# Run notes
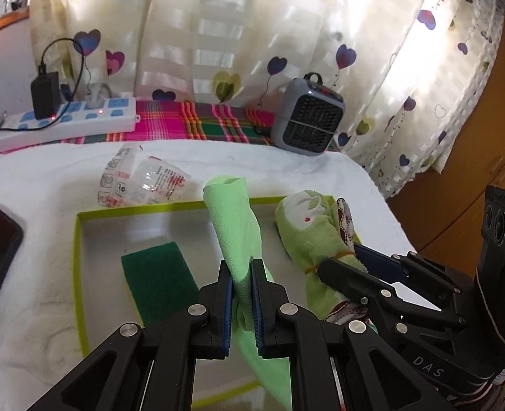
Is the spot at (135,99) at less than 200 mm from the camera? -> no
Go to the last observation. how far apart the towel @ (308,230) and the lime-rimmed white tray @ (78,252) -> approx. 168 mm
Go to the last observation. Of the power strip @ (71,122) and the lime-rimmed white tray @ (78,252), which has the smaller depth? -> the lime-rimmed white tray
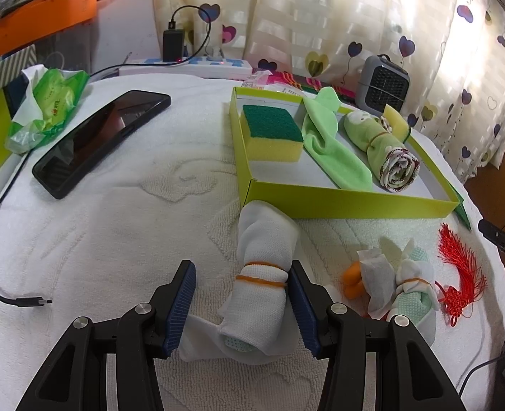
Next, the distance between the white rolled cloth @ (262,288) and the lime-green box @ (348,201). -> approx. 92 mm
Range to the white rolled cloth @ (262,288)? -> approx. 95 mm
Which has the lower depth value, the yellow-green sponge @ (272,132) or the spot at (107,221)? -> the spot at (107,221)
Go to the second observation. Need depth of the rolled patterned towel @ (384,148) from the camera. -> approx. 191 mm
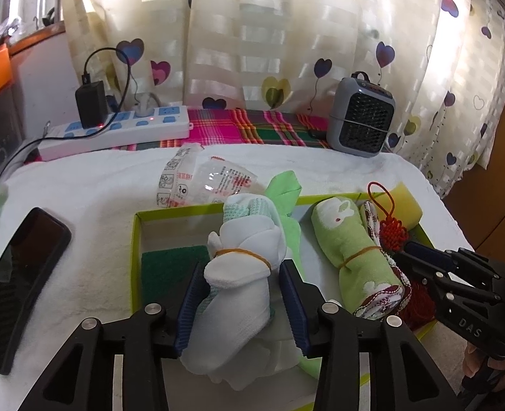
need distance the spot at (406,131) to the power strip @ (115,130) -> approx. 715 mm
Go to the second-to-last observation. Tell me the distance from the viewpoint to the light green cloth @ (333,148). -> approx. 194 mm
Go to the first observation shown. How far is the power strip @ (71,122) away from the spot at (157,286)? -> approx. 269 mm
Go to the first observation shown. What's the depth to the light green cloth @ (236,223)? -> approx. 113 mm
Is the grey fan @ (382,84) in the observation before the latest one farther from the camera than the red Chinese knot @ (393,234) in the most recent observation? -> yes
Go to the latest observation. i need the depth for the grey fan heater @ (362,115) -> approx. 306 mm
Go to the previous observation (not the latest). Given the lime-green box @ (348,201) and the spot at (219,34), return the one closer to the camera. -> the lime-green box @ (348,201)
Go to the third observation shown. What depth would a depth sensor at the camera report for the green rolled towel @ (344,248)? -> approx. 157 mm
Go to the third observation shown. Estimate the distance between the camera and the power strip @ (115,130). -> approx. 256 mm
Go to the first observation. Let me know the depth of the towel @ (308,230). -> approx. 152 mm
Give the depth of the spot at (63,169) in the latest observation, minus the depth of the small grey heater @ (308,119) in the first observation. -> -146 mm
